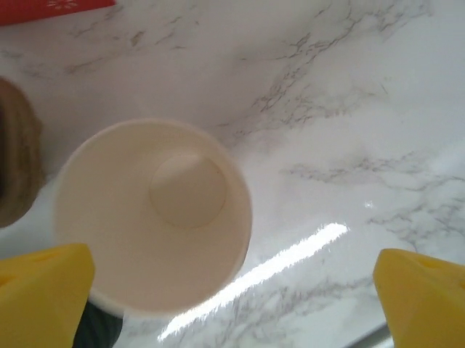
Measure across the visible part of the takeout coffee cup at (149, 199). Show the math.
Physical size: about 8.6 cm
Edge pixels: (136, 120), (169, 315)
Apparent size = sqrt((169 - 136)^2 + (315 - 120)^2) = 198 px
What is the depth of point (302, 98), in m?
0.227
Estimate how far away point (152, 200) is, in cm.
22.9
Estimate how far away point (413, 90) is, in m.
0.227
